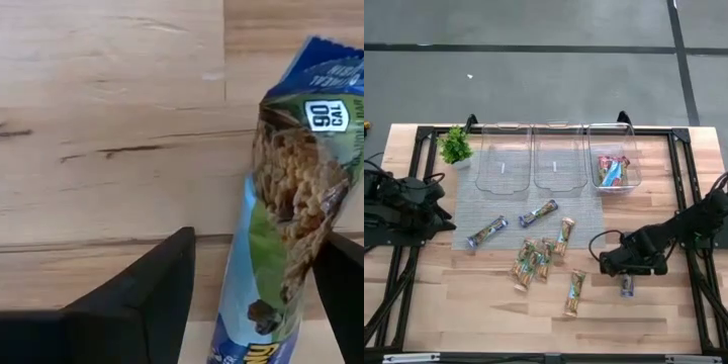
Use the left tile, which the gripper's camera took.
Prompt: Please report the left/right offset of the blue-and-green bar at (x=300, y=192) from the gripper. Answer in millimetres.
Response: right by 7 millimetres

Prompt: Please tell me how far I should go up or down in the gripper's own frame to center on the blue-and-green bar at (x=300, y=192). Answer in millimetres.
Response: up by 27 millimetres

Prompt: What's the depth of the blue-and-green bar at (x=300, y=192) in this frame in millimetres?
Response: 75 millimetres

